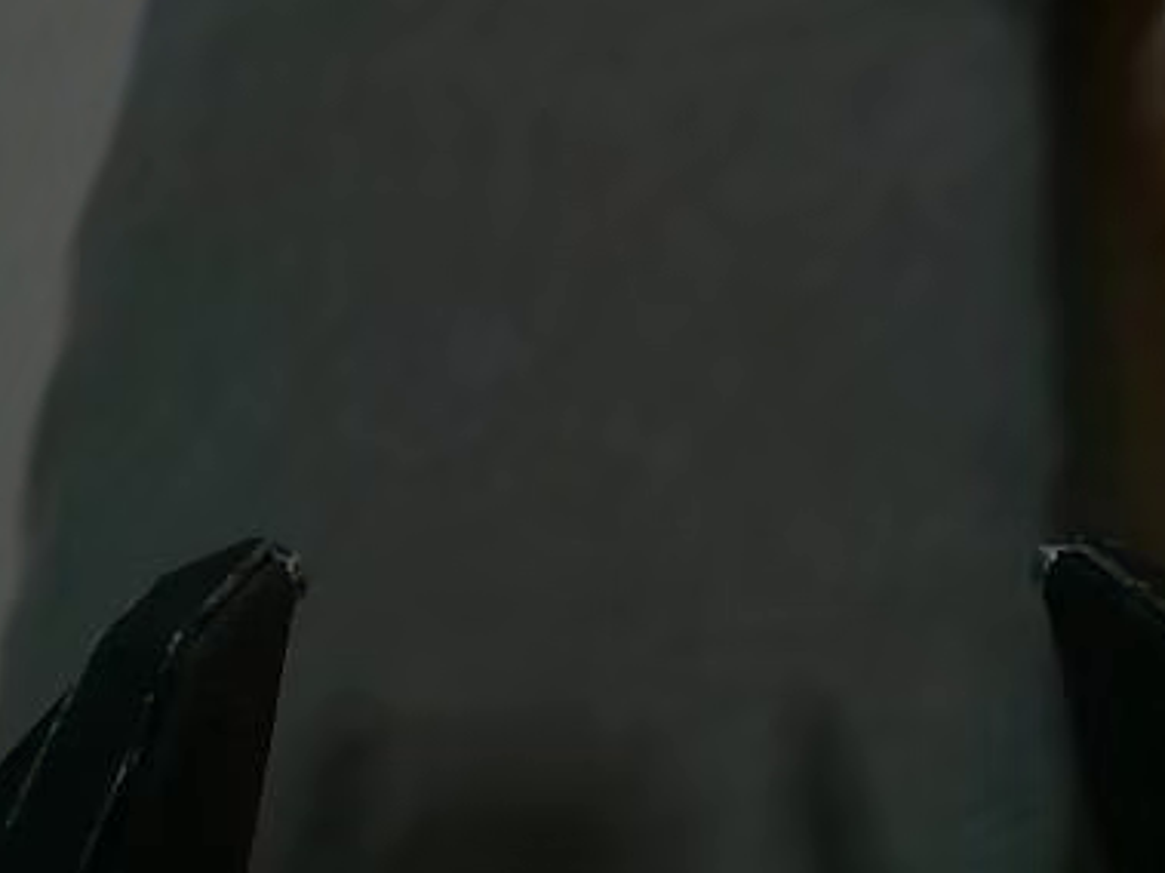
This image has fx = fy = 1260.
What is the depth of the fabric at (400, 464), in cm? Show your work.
Physical size ≈ 21.9 cm
Edges: (34, 474), (1049, 448)
Size in pixels = √((1049 − 34)² + (474 − 448)²) = 1015 px
Distance = focal length × physical size / size in pixels = 1260 × 21.9 / 1015 = 27.2 cm
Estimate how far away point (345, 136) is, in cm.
27.7
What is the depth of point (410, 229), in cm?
26.2
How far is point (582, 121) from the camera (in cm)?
26.2
